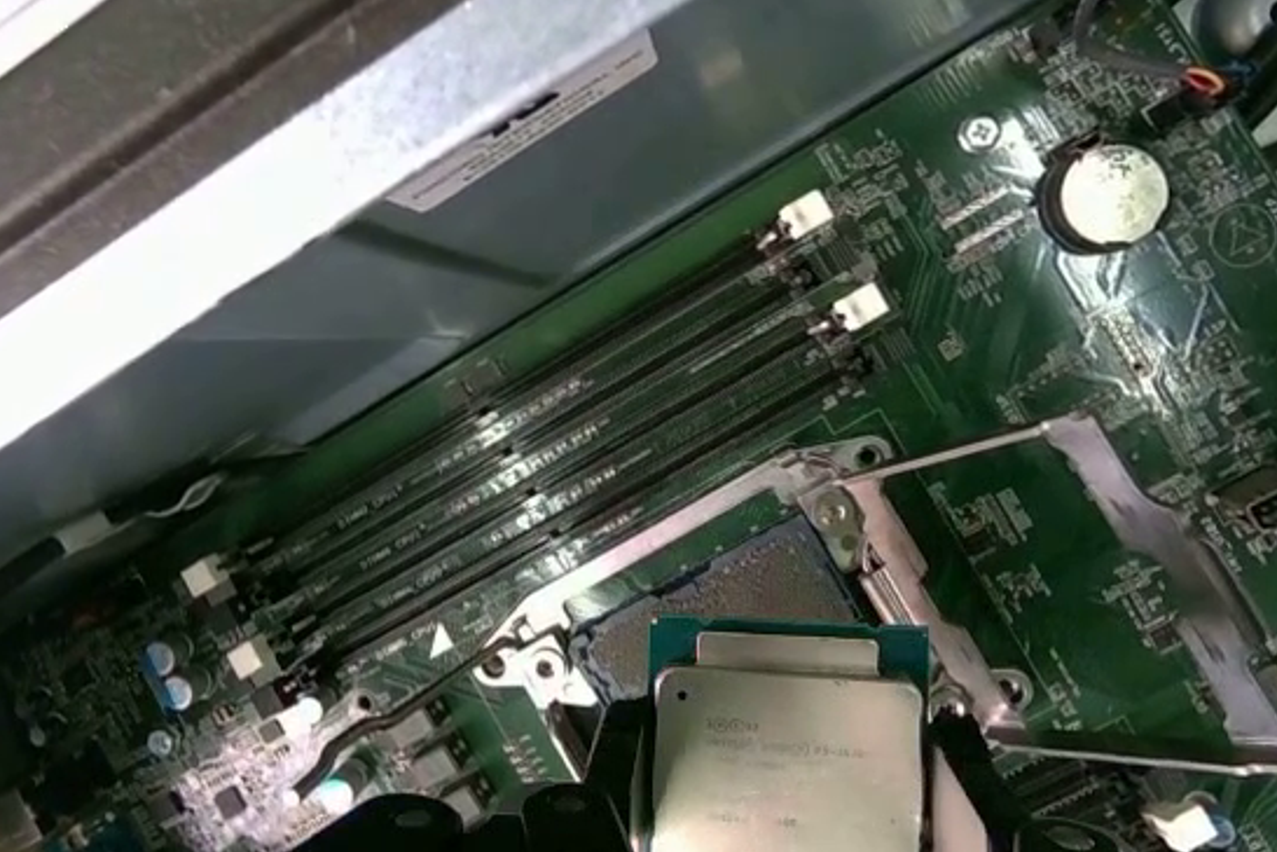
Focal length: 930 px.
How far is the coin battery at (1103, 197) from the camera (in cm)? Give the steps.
Real span ≈ 2.0 cm
Endpoints: (1085, 153), (1123, 246)
Span in the image = √((1123 − 1085)² + (246 − 153)²) = 100 px
Distance from the camera = focal length × real span ÷ span in the image = 930 × 2.0 ÷ 100 = 18.6 cm
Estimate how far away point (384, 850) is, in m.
0.100
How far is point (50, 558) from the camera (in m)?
0.170
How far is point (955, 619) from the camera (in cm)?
19.1
